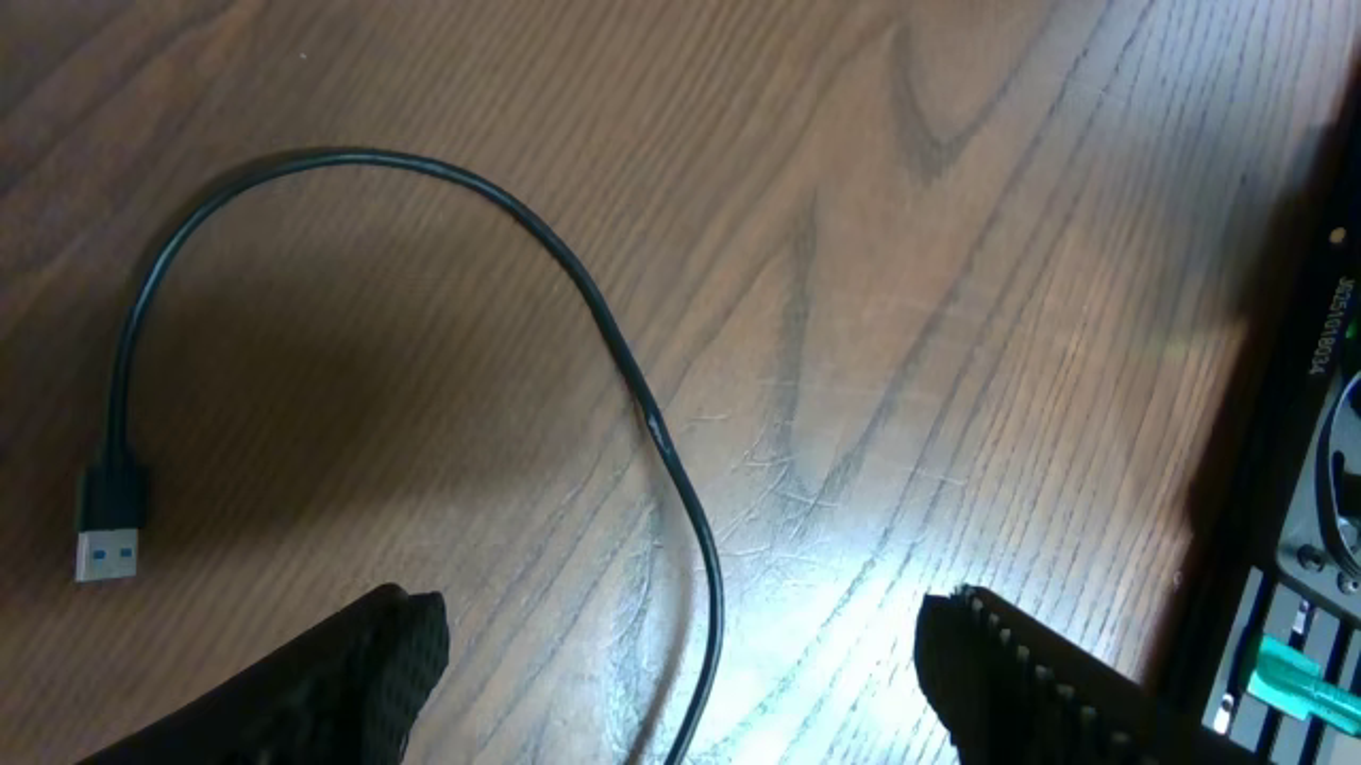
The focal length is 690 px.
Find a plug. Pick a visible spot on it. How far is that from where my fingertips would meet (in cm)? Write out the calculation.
Where the fingertips would meet: pixel (677, 627), depth ~ 9.5 cm
Plug: pixel (111, 508), depth ~ 18.1 cm
Forward = object depth - fingertip depth = 18.1 - 9.5 = 8.6 cm
Right of the fingertips ~ -15.1 cm
Down from the fingertips ~ 0.0 cm
Total distance = sqrt(forward**2 + right**2 + down**2) = sqrt(8.6**2 + (-15.1)**2 + 0.0**2) = 17.4 cm
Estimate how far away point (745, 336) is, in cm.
23.5
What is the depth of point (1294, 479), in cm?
25.3
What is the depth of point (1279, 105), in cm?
30.5
